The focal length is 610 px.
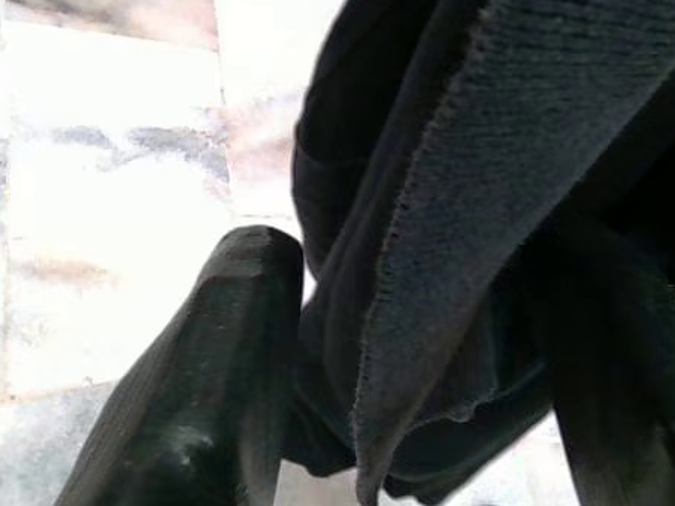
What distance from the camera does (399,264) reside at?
0.210 ft

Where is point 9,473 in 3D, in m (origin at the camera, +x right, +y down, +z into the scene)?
(-0.340, 0.229, 0.660)

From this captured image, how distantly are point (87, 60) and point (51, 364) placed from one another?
17.67 inches

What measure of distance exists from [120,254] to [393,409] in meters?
0.747

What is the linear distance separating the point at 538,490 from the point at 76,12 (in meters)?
0.940

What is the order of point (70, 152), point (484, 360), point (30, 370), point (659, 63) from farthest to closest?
point (70, 152) > point (30, 370) > point (484, 360) > point (659, 63)

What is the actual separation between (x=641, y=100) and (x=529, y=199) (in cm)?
1.5

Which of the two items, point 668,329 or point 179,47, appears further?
point 179,47

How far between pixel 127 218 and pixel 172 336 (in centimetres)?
77.7

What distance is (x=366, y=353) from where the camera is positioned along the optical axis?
74 mm

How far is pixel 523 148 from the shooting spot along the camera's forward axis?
0.193 feet

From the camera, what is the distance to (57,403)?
2.277ft

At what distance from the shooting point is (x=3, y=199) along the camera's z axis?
2.545 feet

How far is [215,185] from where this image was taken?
2.770ft

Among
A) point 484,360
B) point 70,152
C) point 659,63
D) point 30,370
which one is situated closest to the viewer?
point 659,63

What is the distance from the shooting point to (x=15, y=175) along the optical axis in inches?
31.19

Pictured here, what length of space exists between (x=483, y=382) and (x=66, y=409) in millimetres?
694

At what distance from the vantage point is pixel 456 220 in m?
0.062

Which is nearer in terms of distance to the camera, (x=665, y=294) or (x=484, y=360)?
(x=665, y=294)

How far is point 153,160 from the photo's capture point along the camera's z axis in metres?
0.840

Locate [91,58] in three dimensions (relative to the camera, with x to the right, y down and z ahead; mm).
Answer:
(-360, -286, 892)

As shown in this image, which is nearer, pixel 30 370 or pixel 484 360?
pixel 484 360

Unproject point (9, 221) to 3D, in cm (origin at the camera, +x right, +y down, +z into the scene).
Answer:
(-40.3, -4.0, 76.5)
